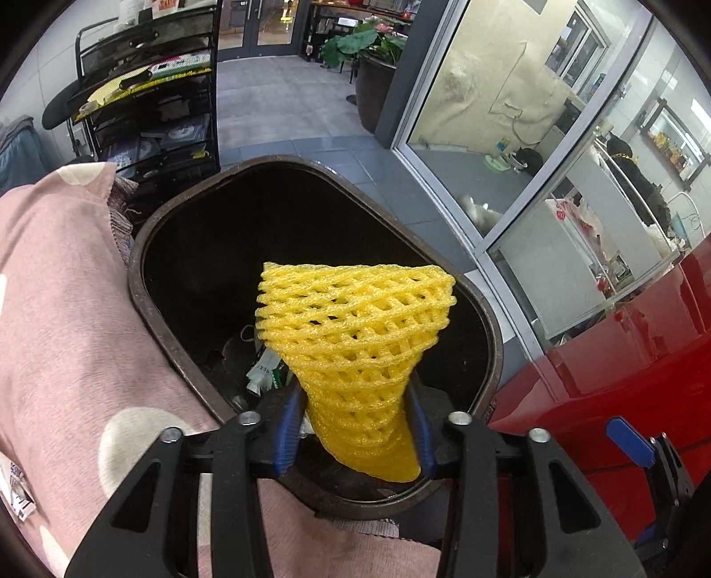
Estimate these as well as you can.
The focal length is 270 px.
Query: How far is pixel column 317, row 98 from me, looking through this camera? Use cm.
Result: approximately 194.1 centimetres
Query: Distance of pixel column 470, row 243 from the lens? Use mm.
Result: approximately 1165 millimetres
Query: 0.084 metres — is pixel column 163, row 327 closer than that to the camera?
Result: no
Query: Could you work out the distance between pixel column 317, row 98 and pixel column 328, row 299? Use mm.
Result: approximately 2592 millimetres
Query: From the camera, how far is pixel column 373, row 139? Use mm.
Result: approximately 1472 millimetres
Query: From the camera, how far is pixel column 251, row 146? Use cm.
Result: approximately 125.0 centimetres
